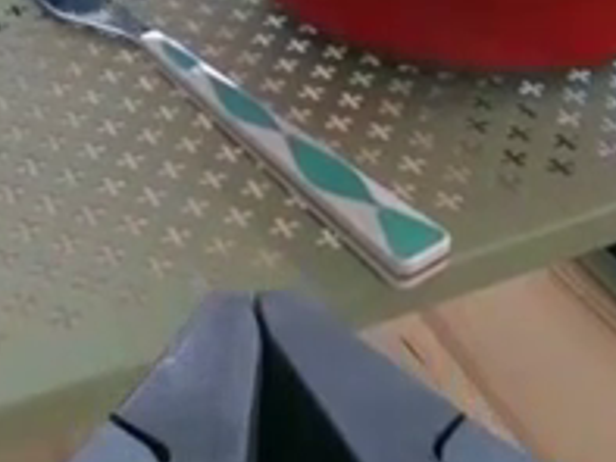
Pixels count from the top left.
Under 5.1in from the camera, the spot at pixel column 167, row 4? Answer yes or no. No
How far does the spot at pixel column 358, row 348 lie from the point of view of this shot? 91mm
